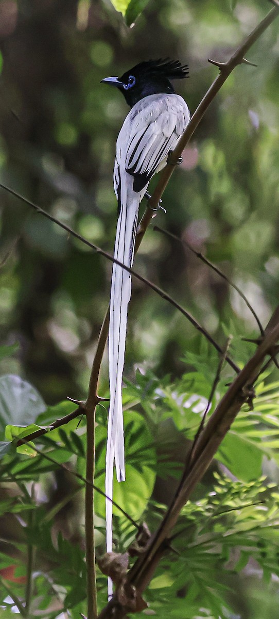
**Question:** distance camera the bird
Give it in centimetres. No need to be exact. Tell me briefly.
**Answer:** 76 centimeters from the camera.

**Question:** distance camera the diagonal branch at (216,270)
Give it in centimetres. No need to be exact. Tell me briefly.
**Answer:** 66 centimeters from the camera.

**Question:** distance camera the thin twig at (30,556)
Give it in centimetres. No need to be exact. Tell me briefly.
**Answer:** 72 centimeters from the camera.

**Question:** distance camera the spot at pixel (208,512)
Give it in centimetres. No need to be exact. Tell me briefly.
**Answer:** 70 centimeters from the camera.

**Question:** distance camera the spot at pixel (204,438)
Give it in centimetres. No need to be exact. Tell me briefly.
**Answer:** 61 centimeters from the camera.

